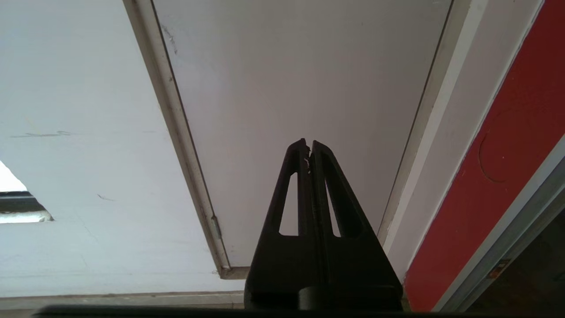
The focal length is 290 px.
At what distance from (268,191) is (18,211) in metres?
0.722

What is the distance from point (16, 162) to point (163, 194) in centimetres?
32.4

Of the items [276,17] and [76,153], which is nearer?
[276,17]

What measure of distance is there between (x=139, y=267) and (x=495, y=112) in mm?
1074

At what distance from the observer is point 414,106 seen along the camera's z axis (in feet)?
1.972

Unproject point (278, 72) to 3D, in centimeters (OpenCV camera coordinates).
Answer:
(-0.9, -16.9, 54.7)

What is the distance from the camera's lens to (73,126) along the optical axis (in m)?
0.581

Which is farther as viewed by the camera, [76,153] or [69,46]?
[76,153]

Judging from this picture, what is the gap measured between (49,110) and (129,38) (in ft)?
0.805

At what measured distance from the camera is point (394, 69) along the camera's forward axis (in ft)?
1.798

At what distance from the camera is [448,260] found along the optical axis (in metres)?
0.714

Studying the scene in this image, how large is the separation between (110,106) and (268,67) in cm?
31.7

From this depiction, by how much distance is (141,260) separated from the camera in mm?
919

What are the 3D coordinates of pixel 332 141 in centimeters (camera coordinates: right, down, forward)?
(11.2, -4.4, 65.3)

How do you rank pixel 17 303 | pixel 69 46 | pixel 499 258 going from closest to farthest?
pixel 69 46 < pixel 499 258 < pixel 17 303

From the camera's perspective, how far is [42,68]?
1.650ft

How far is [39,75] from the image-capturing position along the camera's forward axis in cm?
51.1

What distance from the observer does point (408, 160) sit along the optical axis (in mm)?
695

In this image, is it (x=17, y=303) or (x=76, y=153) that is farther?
(x=17, y=303)

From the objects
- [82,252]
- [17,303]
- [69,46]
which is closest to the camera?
[69,46]

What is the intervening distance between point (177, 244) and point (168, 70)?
1.772 feet

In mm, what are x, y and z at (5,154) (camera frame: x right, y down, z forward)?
(-618, -14, 630)

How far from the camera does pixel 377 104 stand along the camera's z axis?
0.595 meters
